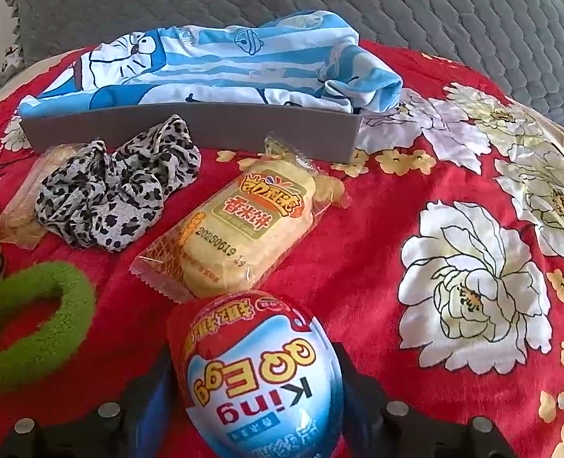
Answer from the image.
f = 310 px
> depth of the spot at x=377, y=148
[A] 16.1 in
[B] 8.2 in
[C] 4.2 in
[B]
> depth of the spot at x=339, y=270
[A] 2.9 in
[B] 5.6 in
[B]
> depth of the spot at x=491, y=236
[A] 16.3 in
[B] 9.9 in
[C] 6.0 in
[C]
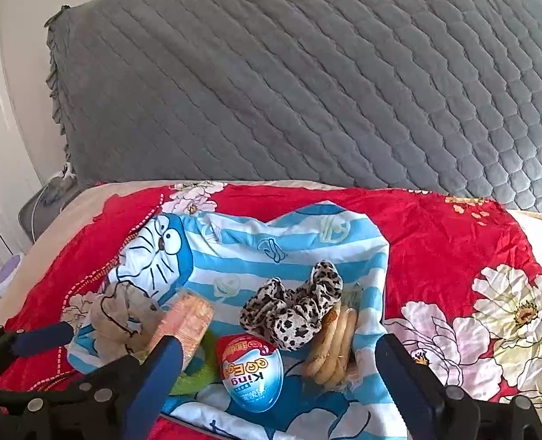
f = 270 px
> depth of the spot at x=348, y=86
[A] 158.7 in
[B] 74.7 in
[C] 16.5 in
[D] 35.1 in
[C]
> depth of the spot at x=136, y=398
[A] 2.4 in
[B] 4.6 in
[A]
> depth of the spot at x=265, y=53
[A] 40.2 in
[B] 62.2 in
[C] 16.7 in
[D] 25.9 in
[C]
